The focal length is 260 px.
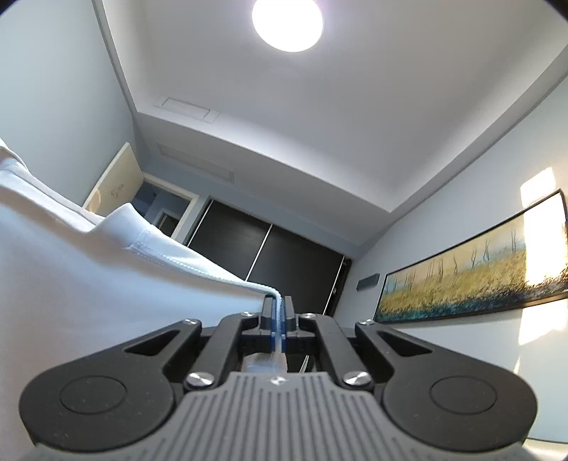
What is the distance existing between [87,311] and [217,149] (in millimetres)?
2564

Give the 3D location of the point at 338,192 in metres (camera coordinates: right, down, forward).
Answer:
(0.531, -0.412, 2.322)

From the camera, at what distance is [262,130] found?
7.666 feet

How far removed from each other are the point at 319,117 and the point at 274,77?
476 millimetres

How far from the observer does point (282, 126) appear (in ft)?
7.234

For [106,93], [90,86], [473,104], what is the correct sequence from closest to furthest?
[473,104]
[90,86]
[106,93]

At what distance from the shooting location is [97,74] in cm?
153.0

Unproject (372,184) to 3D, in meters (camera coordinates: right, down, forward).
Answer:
(0.845, -0.492, 2.286)

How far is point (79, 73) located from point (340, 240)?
3145 millimetres

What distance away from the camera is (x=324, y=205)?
8.467 ft

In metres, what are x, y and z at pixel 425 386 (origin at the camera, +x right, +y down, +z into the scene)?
(0.036, 0.037, 0.051)

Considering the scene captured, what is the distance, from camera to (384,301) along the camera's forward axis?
1.799 metres

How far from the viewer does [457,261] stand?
3.708 ft

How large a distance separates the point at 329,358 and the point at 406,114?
1.954 metres

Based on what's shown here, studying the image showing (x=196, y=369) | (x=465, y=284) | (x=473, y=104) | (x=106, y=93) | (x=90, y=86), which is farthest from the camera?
(x=106, y=93)

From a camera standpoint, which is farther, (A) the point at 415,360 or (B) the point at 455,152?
(B) the point at 455,152

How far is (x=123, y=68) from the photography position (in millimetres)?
1740

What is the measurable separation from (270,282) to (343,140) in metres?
1.642

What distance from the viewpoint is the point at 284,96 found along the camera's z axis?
1906 millimetres

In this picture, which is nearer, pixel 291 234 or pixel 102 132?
pixel 102 132

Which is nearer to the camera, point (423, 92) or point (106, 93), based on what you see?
point (423, 92)

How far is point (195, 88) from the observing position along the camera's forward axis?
2.156 m

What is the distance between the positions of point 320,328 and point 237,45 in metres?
2.153
